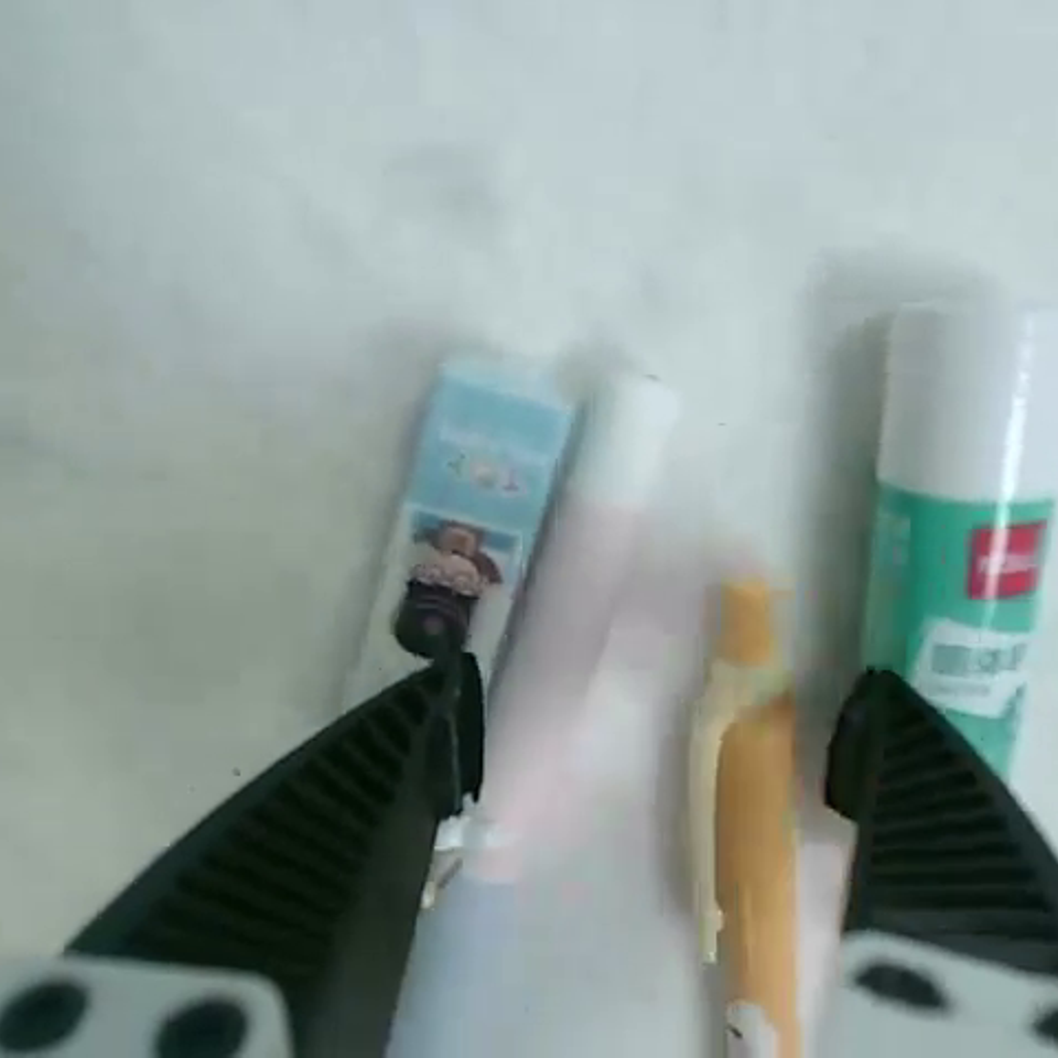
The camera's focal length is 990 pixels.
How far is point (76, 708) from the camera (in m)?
0.14
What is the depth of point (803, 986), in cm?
14.9
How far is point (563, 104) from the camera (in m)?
0.11
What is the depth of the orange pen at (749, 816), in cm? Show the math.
True span ≈ 1.4 cm
Edges: (687, 818), (795, 816)
Span in pixels = sqrt((795 - 687)^2 + (818 - 816)^2) = 108 px
Distance from the camera = focal length * true span / span in pixels = 990 * 1.4 / 108 = 12.8 cm
